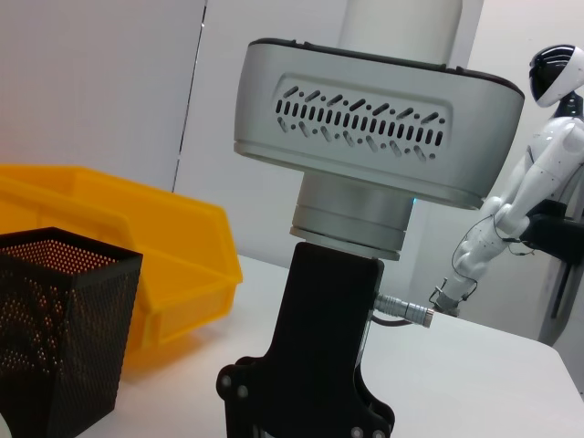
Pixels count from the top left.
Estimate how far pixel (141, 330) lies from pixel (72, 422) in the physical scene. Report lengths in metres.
0.087
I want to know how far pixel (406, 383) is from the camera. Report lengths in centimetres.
52.3
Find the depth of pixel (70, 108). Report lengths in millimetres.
636
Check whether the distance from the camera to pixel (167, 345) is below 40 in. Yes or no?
Yes.
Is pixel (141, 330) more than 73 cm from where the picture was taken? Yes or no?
No.
